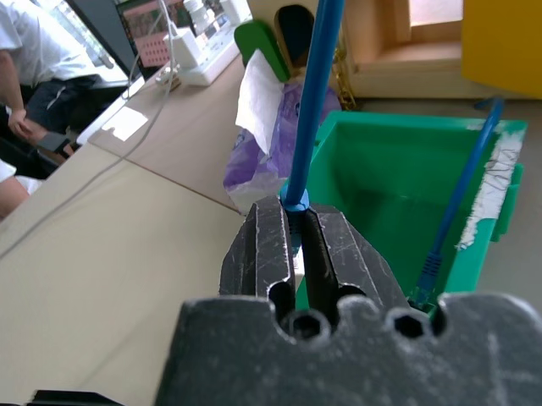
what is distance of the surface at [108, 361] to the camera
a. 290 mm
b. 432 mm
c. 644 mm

a.

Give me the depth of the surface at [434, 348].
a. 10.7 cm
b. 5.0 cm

b.

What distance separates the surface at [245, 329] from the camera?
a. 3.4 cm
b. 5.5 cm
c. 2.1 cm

b.

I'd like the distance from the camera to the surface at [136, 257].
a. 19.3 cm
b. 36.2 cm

b.

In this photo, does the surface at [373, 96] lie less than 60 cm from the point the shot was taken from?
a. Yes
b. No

a.

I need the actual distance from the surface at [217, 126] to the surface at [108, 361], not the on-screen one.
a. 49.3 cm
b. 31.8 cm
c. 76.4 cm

b.

